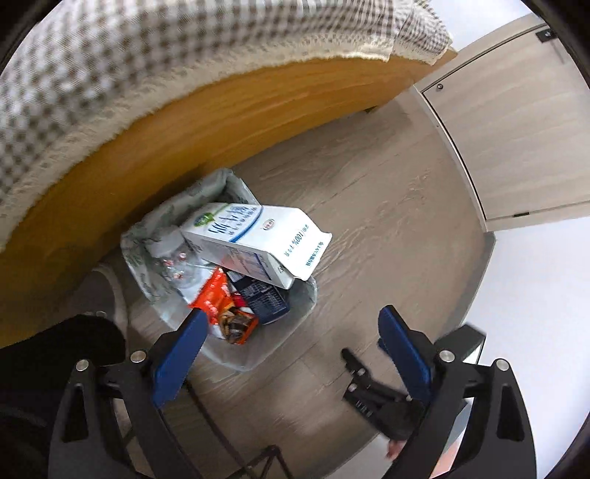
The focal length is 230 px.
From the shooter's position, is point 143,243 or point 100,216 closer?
point 100,216

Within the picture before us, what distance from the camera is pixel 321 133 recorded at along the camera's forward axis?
22.92 inches

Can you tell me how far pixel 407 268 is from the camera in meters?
0.649

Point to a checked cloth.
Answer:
[111, 74]

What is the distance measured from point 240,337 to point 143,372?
33.9cm

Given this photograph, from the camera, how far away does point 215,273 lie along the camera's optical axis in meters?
0.355

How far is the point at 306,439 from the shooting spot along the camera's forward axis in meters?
0.501

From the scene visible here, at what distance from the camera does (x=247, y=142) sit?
348mm

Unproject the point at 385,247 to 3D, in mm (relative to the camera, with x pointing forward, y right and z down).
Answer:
(622, 268, -4)

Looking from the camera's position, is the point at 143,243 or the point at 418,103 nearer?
the point at 143,243

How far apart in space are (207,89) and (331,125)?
539 millimetres

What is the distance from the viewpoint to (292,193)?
21.02 inches

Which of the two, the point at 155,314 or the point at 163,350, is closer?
the point at 163,350

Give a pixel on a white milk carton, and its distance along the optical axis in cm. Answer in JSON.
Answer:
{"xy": [258, 240], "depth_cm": 24.5}

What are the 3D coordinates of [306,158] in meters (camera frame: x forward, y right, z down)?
(0.556, 0.037, -0.231)

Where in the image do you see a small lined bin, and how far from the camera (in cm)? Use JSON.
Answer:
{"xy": [306, 295], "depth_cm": 37.2}

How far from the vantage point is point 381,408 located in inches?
6.10

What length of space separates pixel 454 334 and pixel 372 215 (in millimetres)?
516

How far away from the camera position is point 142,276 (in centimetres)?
25.7

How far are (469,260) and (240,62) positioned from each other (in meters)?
1.126
